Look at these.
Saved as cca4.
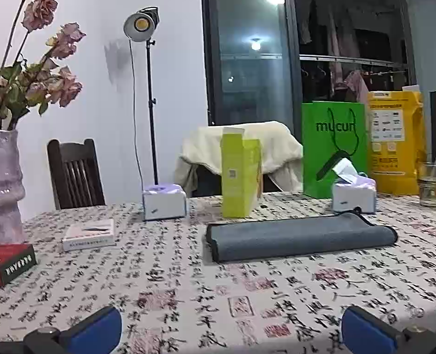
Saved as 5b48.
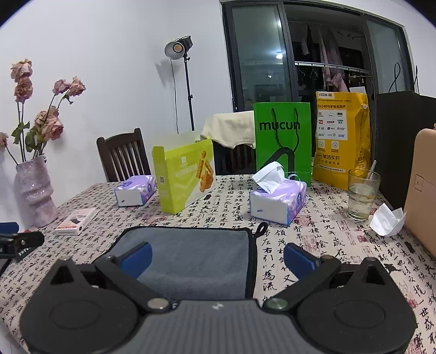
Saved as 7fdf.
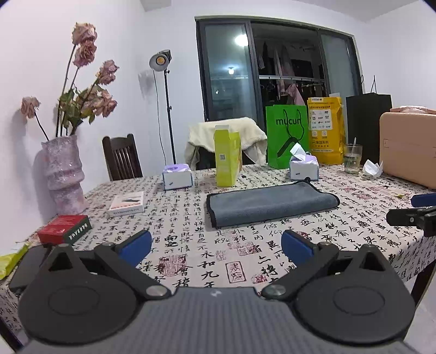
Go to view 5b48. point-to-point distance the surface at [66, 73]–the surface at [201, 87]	134.5cm
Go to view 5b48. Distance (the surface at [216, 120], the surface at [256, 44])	114.1cm
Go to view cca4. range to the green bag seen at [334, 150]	91.8cm
